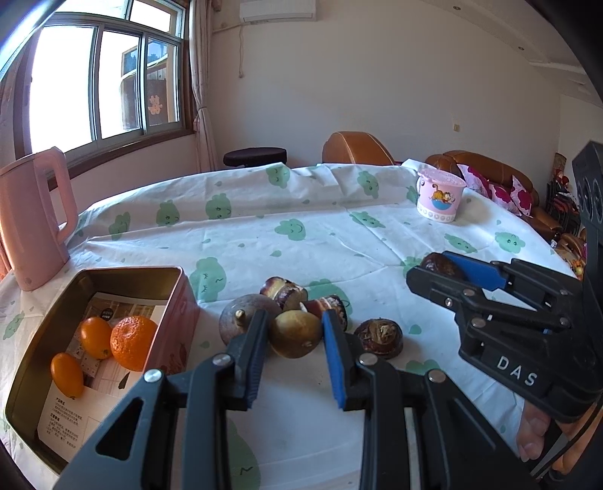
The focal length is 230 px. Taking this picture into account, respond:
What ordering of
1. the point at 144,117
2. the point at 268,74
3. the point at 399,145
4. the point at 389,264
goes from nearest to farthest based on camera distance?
the point at 389,264 → the point at 144,117 → the point at 268,74 → the point at 399,145

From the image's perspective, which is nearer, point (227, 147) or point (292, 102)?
point (292, 102)

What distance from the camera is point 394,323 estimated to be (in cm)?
16.4

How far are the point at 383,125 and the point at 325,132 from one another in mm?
641

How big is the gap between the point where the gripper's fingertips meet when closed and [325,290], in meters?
0.101

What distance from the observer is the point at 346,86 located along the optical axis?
185.5cm

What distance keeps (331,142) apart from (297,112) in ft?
2.637

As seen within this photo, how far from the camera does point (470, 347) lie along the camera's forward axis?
2.63 inches

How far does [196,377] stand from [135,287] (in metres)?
0.183

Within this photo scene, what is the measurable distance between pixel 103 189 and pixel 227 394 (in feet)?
4.808

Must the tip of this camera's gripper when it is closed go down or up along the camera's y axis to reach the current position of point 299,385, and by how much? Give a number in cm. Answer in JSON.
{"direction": "down", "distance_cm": 5.5}

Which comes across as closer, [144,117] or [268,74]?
[144,117]

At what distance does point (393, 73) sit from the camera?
5.571 ft

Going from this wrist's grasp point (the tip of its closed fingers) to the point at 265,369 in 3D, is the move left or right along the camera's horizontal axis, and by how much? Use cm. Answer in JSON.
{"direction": "left", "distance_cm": 2.2}

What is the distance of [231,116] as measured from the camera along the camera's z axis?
2.061m

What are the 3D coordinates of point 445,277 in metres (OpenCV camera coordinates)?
(0.087, 0.011, 0.112)

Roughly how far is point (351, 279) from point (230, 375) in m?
0.187

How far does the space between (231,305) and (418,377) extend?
127 millimetres

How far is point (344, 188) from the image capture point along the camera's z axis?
409 mm

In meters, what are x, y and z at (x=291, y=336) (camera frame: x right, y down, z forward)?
(-0.002, 0.038, 0.108)

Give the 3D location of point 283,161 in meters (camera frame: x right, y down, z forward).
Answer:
(-0.101, -0.879, 1.967)

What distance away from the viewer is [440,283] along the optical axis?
0.113m

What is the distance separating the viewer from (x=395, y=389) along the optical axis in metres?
0.061

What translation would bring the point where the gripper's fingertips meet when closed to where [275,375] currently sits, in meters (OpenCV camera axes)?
(-0.014, 0.051, 0.021)

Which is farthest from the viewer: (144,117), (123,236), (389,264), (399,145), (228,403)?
(399,145)

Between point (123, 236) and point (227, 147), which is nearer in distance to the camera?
point (123, 236)

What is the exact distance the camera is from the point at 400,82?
1.745m
